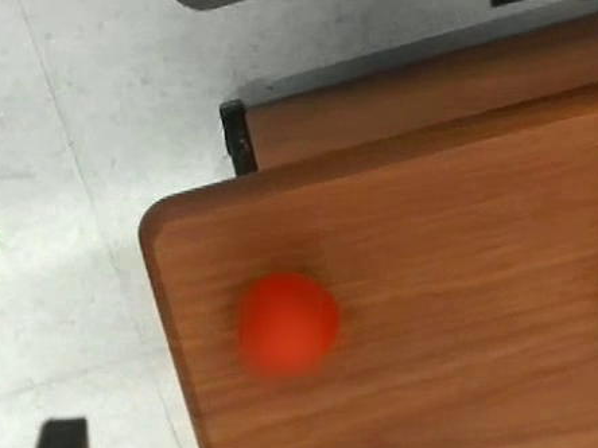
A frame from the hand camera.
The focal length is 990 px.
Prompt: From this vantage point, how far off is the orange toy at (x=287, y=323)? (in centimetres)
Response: Around 39.7cm.

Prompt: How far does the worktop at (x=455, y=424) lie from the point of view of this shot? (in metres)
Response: Around 0.450m.

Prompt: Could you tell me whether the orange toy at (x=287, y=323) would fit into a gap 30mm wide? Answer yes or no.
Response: No.

